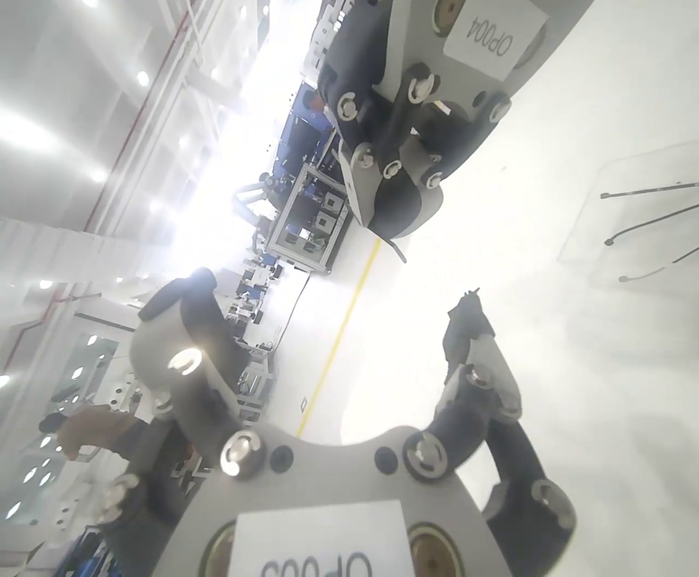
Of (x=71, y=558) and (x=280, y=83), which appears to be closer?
(x=71, y=558)

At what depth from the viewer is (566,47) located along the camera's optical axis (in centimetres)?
35.4

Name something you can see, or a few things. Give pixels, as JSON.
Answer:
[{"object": "clear flat tray", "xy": [610, 174]}, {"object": "zip tie", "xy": [400, 249]}]

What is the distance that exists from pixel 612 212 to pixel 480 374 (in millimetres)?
269

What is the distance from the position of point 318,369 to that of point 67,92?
6.241 meters

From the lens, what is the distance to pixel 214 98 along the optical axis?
5783mm

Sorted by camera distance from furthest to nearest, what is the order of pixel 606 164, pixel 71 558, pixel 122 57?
pixel 122 57
pixel 71 558
pixel 606 164

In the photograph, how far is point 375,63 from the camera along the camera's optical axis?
0.084 metres

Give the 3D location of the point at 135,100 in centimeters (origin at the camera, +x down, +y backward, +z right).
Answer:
(-397.1, -519.8, -427.6)

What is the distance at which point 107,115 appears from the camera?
15.894 ft

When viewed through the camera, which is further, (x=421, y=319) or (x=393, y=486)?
(x=421, y=319)

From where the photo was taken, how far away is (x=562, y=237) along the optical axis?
25.6 centimetres

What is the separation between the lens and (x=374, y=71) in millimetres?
85

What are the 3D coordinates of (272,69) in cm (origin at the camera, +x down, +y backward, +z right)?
(-474.3, -533.4, -140.0)

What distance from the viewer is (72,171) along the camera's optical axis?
15.609ft

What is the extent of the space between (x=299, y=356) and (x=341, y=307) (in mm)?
1072

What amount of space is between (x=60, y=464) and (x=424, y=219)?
275.09 inches

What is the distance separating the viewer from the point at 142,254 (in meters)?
6.430
